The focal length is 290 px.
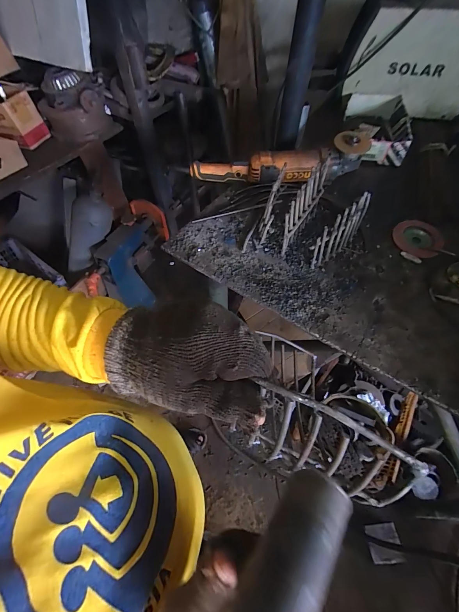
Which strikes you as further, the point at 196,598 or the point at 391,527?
the point at 391,527

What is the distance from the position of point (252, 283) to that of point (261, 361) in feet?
1.043

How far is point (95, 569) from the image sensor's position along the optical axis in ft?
0.616

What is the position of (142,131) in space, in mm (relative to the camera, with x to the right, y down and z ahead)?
(-342, -685, 1143)

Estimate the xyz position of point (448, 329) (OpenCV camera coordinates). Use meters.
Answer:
(0.346, 0.037, 0.461)

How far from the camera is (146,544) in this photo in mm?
223

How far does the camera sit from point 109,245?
127.9 cm

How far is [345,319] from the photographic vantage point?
0.480 meters

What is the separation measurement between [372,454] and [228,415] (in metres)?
0.984

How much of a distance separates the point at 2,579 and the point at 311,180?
1.883ft

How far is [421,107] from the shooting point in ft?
2.541

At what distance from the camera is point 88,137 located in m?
1.031

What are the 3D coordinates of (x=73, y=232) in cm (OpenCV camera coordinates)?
(-63.3, -30.1, 118.7)

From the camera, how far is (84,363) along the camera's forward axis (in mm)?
238

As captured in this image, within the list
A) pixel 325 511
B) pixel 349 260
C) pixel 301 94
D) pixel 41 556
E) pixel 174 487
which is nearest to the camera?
pixel 325 511

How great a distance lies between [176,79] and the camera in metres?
1.183

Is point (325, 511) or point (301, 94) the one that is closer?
point (325, 511)

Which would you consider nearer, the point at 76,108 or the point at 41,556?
the point at 41,556

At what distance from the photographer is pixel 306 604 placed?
0.111 meters

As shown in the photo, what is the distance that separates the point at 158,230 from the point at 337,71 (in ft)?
3.016

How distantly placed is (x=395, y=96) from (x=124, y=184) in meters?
1.308

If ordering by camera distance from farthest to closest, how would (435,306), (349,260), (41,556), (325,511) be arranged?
1. (349,260)
2. (435,306)
3. (41,556)
4. (325,511)

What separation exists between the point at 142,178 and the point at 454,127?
132.8cm
